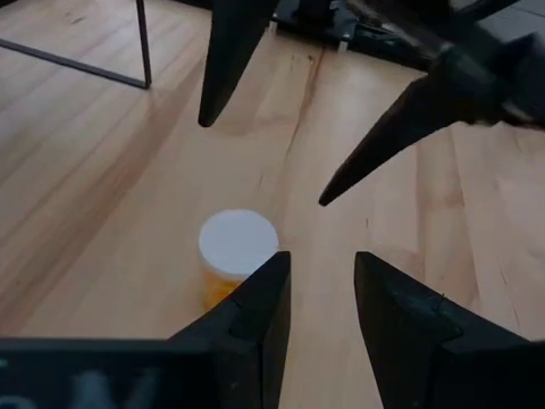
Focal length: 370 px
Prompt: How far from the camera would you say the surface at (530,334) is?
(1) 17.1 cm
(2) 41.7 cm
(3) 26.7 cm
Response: 3

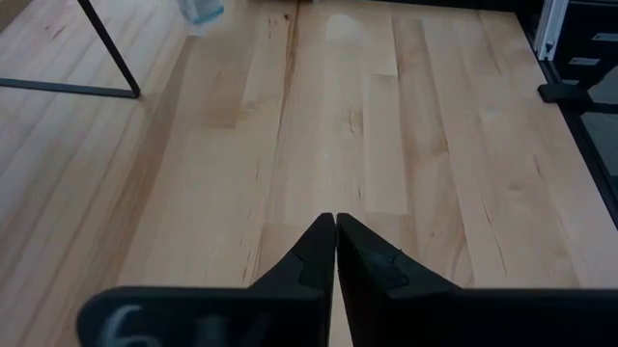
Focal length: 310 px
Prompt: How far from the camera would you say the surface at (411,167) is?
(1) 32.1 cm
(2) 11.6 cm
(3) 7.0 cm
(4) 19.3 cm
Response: 1

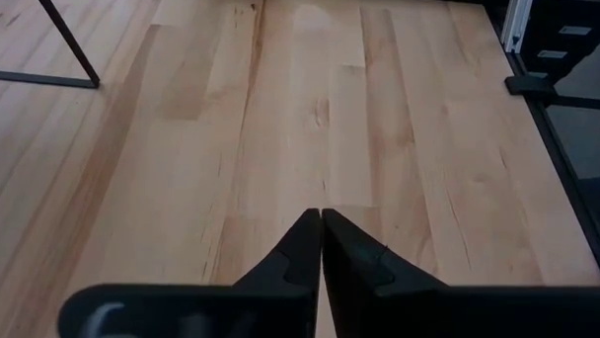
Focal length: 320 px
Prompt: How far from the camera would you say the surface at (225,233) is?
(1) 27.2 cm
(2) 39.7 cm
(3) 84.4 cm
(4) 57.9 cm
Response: 1

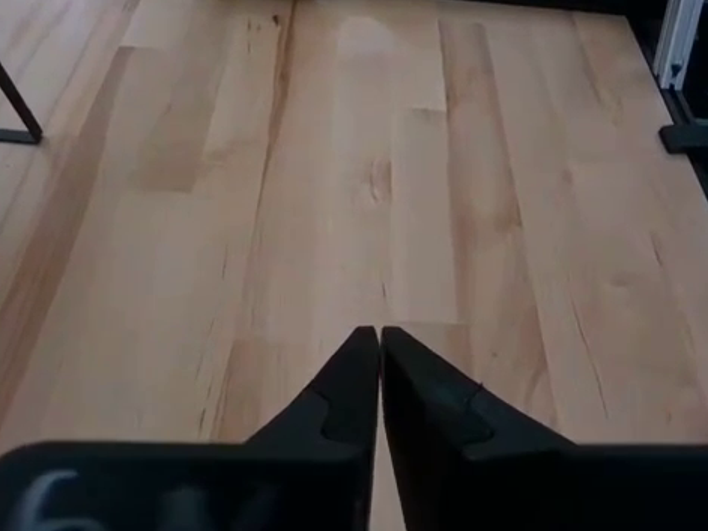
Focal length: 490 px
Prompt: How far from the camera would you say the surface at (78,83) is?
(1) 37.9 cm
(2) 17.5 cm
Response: 1

